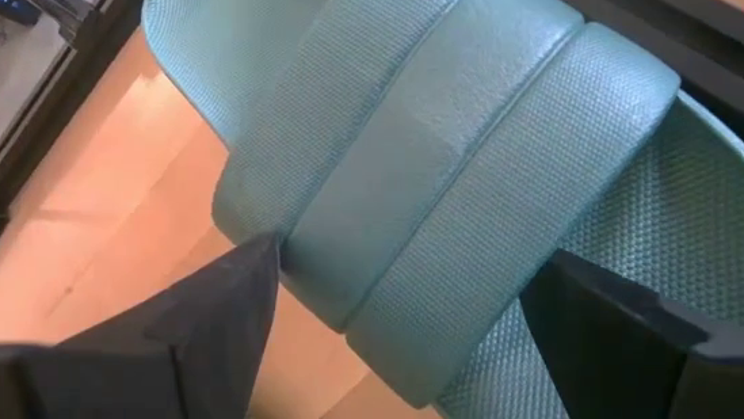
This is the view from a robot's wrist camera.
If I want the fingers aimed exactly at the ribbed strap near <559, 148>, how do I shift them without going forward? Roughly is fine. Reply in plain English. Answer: Move the gripper 28 millimeters right and 30 millimeters up.
